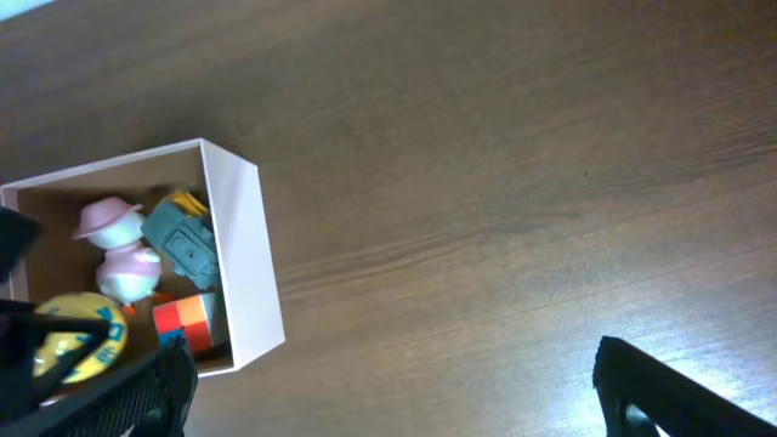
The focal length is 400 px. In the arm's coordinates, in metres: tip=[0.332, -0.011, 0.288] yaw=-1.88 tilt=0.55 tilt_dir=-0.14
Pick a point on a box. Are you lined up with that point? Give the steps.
Box: pixel (192, 165)
Where the gripper would land: (416, 286)
Gap right in the image ≈ -0.208 m
Gap up in the image ≈ 0.112 m
Image right, in the arm's axes = (cos(yaw), sin(yaw)) = (cos(-1.88), sin(-1.88)) = (-0.304, -0.953)
Image up, in the arm's axes = (-sin(yaw), cos(yaw)) = (0.953, -0.304)
Move = gap right × image right + gap up × image up = -0.208 × (-0.304, -0.953) + 0.112 × (0.953, -0.304) = (0.170, 0.164) m
Target = tip + move = (0.332, -0.011) + (0.170, 0.164) = (0.502, 0.153) m
Length of the move = √(0.170² + 0.164²) = 0.236 m
Lined up (within 0.02 m)? 0.236 ≥ 0.02, so no
